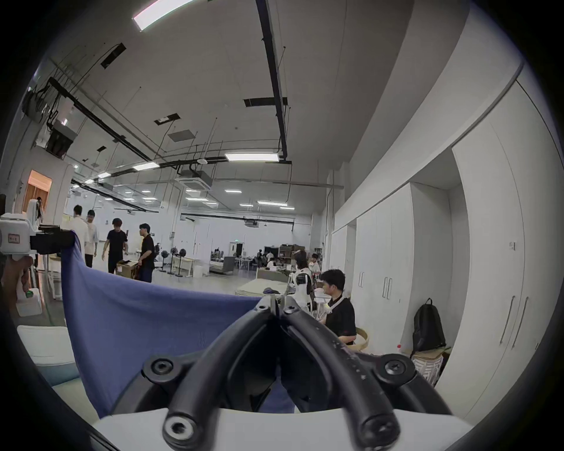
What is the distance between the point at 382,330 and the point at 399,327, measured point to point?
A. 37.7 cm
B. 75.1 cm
A.
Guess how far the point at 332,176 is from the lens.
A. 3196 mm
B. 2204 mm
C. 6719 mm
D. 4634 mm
C.
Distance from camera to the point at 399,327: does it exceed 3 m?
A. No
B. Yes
A.
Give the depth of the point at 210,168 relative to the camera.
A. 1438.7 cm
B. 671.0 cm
B.
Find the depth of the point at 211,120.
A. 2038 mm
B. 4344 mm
B.
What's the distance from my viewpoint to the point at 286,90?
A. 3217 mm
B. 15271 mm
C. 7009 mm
A.
